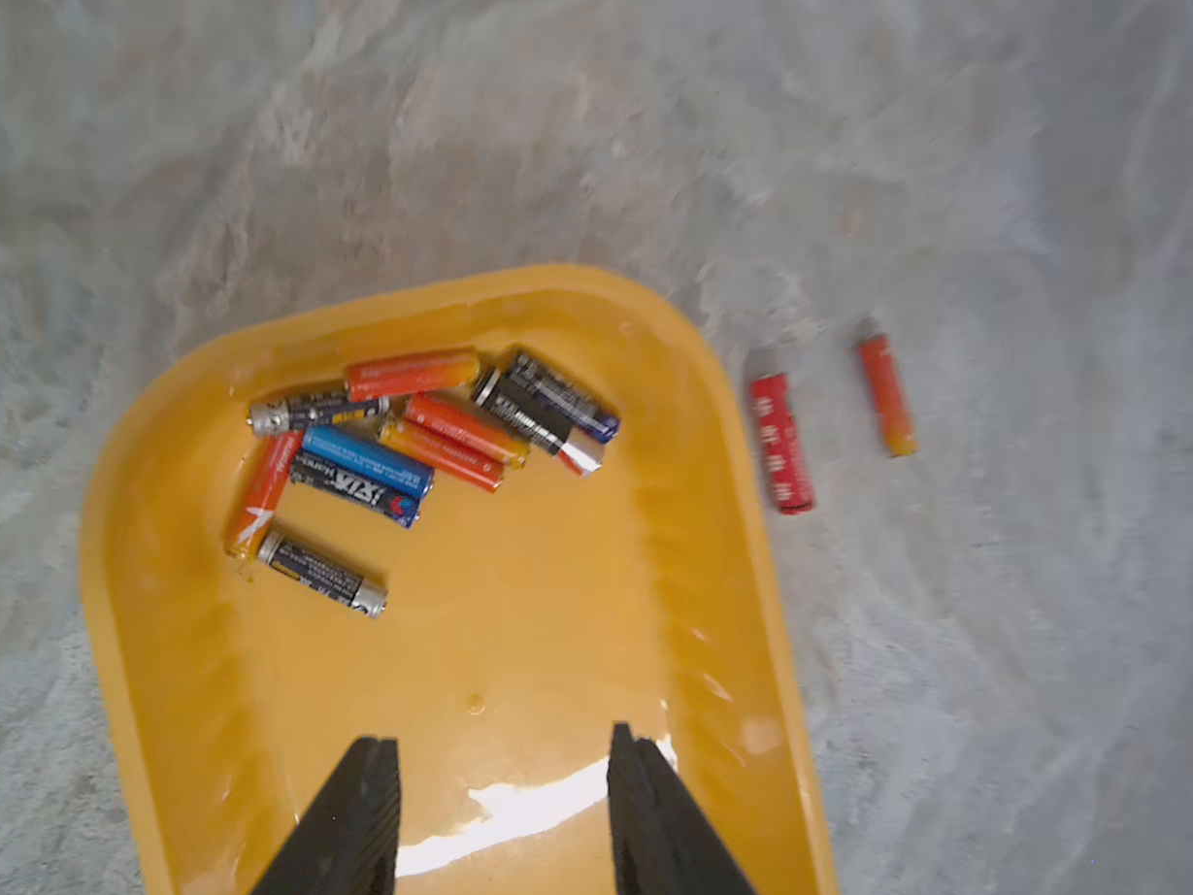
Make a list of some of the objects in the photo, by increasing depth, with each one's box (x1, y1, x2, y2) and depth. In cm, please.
1. orange battery: [225, 432, 304, 554]; 20.4 cm
2. black battery: [248, 388, 390, 437]; 20.4 cm
3. black battery: [258, 529, 387, 617]; 20.5 cm
4. black battery: [289, 451, 420, 529]; 20.7 cm
5. orange battery: [348, 348, 480, 401]; 20.7 cm
6. blue battery: [302, 425, 434, 498]; 21.0 cm
7. orange battery: [380, 419, 505, 492]; 21.2 cm
8. orange battery: [403, 394, 531, 468]; 21.4 cm
9. black battery: [474, 369, 604, 476]; 21.5 cm
10. black battery: [506, 349, 620, 444]; 22.0 cm
11. red battery: [746, 348, 814, 514]; 23.5 cm
12. orange battery: [858, 318, 918, 456]; 23.8 cm

